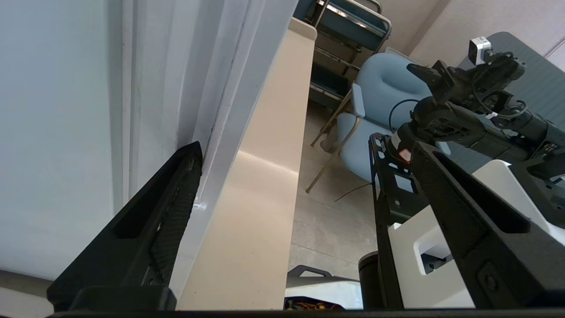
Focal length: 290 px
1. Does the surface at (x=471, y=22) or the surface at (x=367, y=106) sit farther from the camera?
surface at (x=471, y=22)
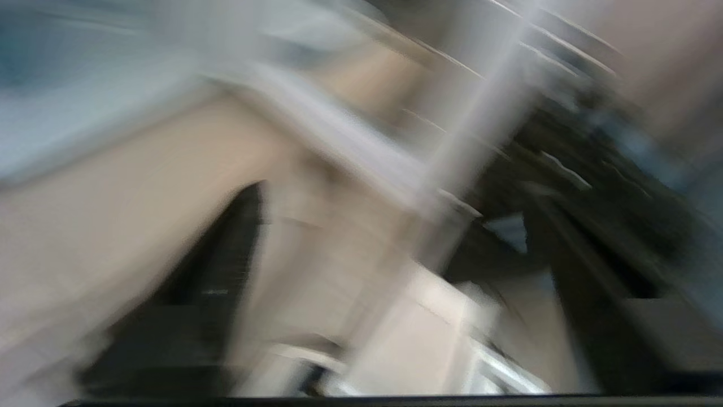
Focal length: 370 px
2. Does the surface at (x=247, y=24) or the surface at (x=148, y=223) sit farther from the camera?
surface at (x=247, y=24)
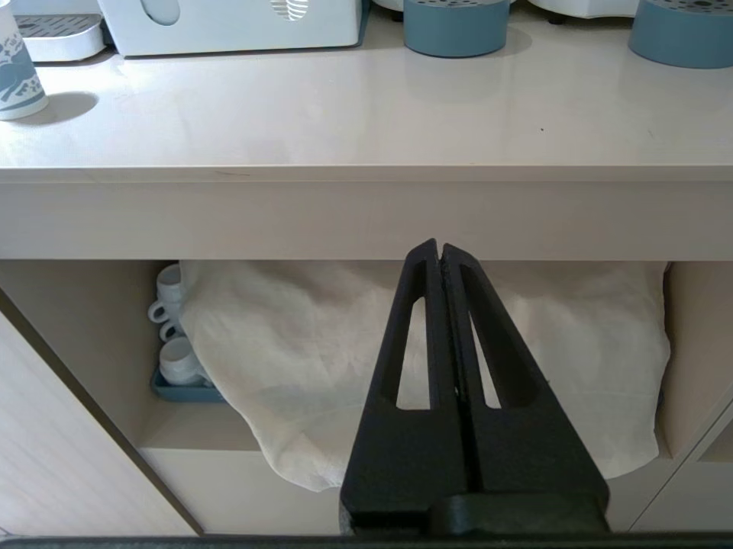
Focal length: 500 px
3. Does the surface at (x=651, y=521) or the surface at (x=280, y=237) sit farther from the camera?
surface at (x=651, y=521)
